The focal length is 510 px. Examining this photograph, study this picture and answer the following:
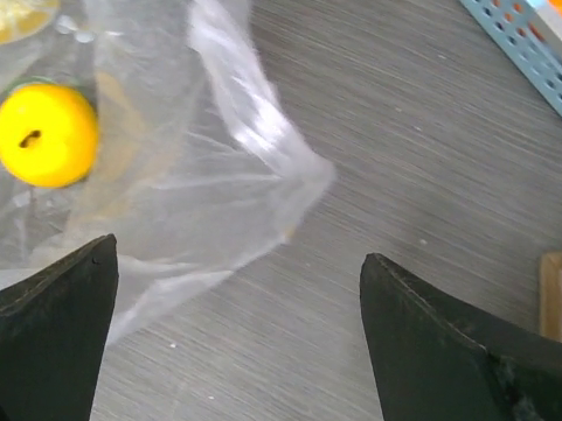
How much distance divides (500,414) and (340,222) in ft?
1.108

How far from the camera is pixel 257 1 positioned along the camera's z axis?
428 millimetres

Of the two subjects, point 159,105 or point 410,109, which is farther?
point 410,109

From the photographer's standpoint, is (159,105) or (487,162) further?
(487,162)

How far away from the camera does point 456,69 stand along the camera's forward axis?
0.423 m

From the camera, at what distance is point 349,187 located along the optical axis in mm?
411

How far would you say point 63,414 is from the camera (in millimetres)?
106

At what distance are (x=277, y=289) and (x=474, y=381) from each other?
0.327 metres

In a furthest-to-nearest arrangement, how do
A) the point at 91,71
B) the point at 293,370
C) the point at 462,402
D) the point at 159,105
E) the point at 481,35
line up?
the point at 481,35 > the point at 293,370 > the point at 91,71 > the point at 159,105 > the point at 462,402

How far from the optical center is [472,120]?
16.48 inches

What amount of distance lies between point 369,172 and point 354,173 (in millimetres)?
12

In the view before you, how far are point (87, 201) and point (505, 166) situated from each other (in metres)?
0.330

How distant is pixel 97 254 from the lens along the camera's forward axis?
131 mm

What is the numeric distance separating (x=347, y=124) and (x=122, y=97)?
18.5cm

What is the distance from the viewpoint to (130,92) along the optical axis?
0.307m

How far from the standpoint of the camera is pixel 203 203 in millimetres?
279

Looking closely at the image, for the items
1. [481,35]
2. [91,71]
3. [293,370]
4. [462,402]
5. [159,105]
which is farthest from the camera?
[481,35]

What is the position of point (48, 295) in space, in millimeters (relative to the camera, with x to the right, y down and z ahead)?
(-48, 17, 100)

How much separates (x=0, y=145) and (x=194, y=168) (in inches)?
6.45

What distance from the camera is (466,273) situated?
40.5 cm

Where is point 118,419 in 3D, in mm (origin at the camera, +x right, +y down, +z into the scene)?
(-127, 163, 387)

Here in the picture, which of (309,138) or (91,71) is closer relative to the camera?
(91,71)

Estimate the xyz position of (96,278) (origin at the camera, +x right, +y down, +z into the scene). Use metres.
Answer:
(-0.048, 0.018, 0.128)
